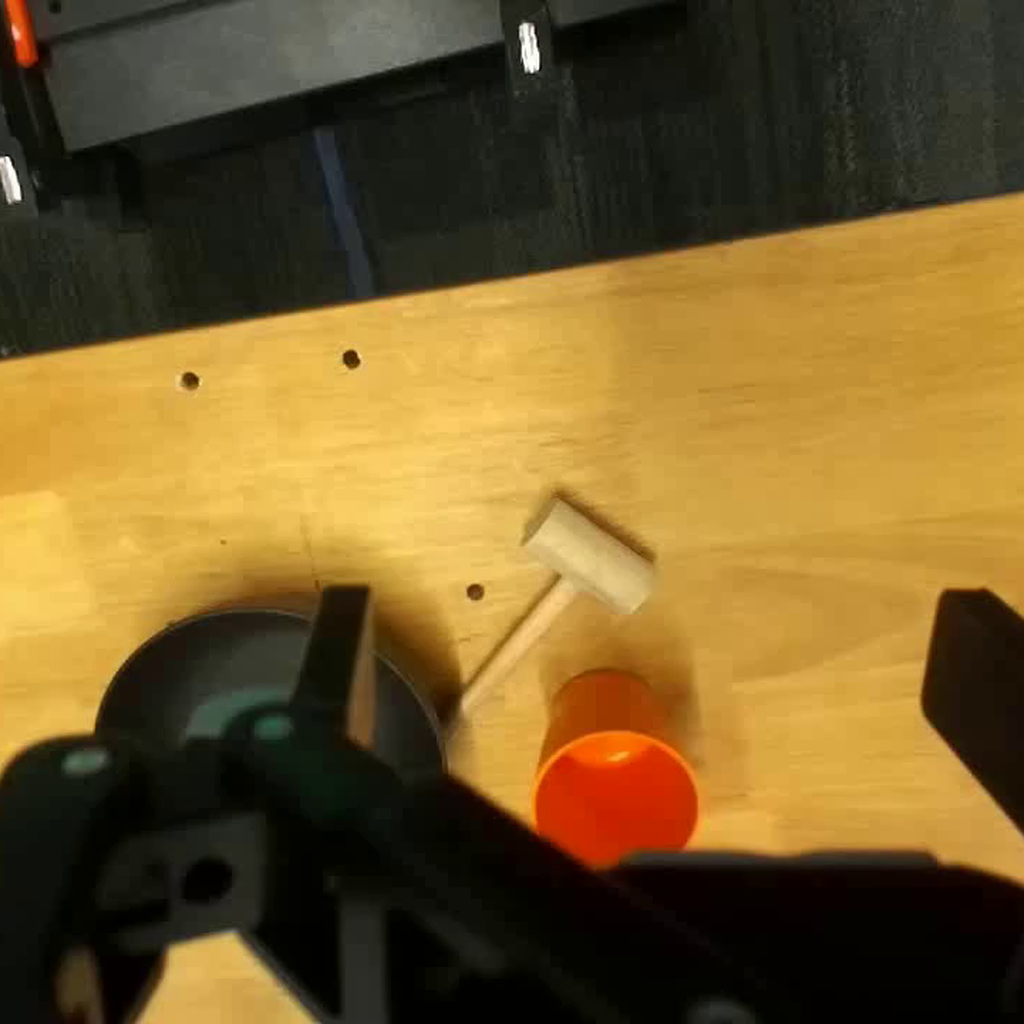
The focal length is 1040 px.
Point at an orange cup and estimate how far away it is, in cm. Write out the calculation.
Pixel: (613, 780)
Edge pixels: (538, 768), (690, 768)
Apparent span = 690 - 538 = 152 px
Actual span ≈ 7.8 cm
Depth = focal length × actual span / apparent span = 1040 × 7.8 / 152 = 53.4 cm
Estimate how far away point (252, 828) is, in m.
0.111
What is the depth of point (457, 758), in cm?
56.4
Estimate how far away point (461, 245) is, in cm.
127.3
